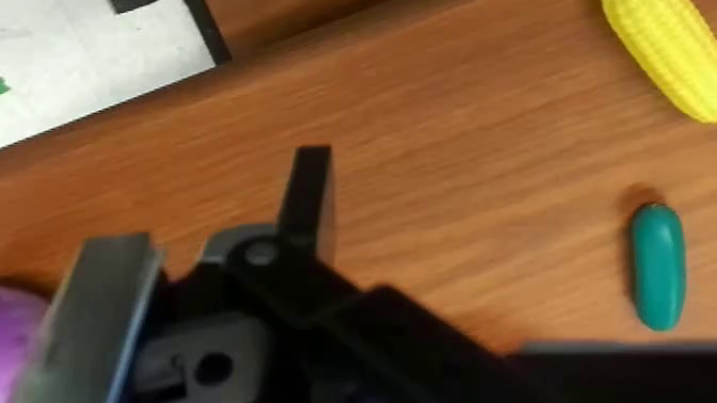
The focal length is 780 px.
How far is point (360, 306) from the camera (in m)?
0.09
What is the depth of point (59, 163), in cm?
36.7
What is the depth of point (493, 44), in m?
0.36
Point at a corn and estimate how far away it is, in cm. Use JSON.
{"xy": [653, 16], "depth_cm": 33.6}
